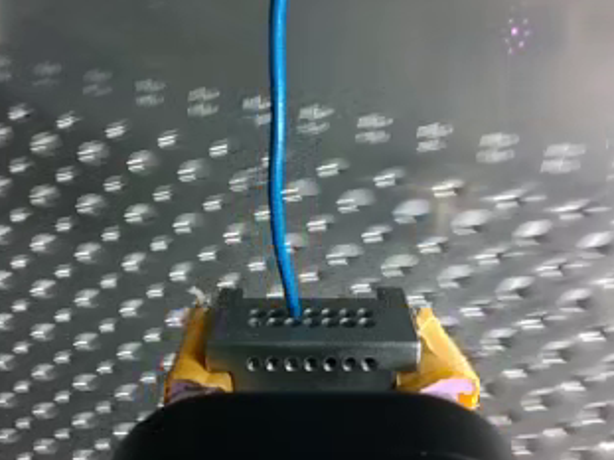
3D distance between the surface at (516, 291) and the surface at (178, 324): 5.0 in
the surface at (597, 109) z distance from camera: 7.2 in
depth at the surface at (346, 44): 7.5 in
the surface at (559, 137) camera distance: 7.3 in
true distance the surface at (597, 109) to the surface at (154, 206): 6.0 in
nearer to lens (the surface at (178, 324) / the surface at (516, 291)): The surface at (516, 291)
